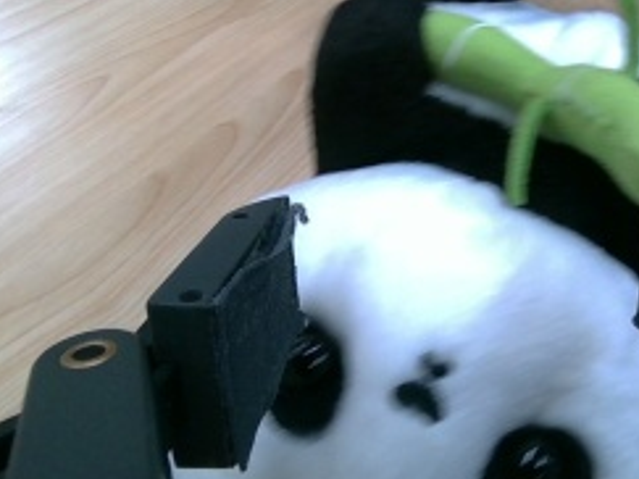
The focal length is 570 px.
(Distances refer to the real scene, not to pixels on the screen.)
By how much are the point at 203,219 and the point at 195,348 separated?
0.175 metres

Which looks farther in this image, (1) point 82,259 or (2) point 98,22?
(2) point 98,22

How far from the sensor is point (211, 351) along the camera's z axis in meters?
0.071

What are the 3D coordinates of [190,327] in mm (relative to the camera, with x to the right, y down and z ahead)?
(-15, 10, 71)

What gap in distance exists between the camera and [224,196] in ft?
0.820

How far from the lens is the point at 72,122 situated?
0.267m

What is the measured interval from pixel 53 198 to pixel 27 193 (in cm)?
1.1

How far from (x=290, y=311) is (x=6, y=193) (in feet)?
0.640

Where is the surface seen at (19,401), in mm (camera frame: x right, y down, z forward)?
(-95, 52, 202)

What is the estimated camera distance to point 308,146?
268mm

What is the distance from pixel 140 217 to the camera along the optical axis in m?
0.243

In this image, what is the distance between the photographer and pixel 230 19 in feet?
1.025

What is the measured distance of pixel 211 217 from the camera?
24.4cm

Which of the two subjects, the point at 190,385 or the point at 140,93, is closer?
the point at 190,385

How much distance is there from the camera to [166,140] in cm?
26.5

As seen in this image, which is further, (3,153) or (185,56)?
(185,56)

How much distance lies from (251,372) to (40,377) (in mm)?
24
